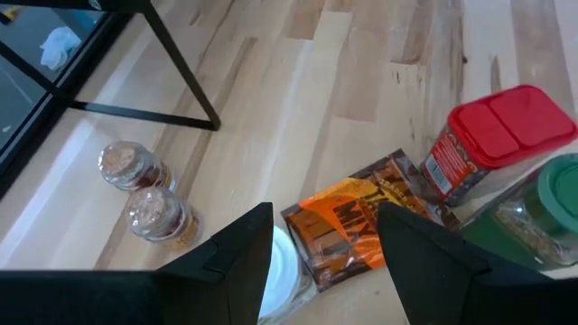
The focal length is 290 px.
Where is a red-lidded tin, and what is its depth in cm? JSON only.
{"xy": [512, 125], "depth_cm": 18.0}
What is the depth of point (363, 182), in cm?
25.5
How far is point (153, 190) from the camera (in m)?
0.218
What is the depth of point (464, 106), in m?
0.191
